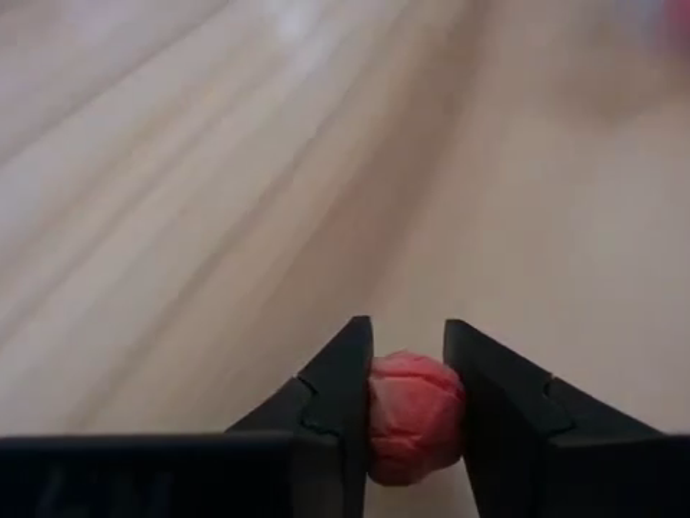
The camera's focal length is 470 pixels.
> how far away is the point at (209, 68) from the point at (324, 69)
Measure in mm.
approx. 52 millimetres
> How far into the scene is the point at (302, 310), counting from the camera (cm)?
approx. 13.4 centimetres
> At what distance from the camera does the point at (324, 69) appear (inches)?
approx. 8.4 inches
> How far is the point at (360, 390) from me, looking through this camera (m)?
approx. 0.073 metres
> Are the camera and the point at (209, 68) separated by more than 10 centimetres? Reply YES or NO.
YES
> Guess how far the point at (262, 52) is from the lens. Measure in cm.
approx. 22.3 centimetres
